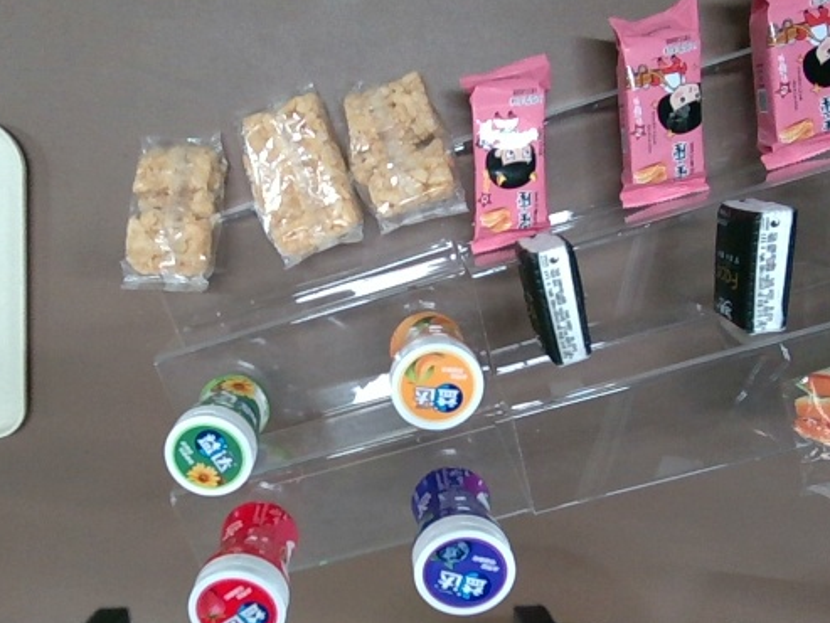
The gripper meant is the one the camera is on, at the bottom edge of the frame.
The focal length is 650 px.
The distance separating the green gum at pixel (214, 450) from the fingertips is 25.3 cm.
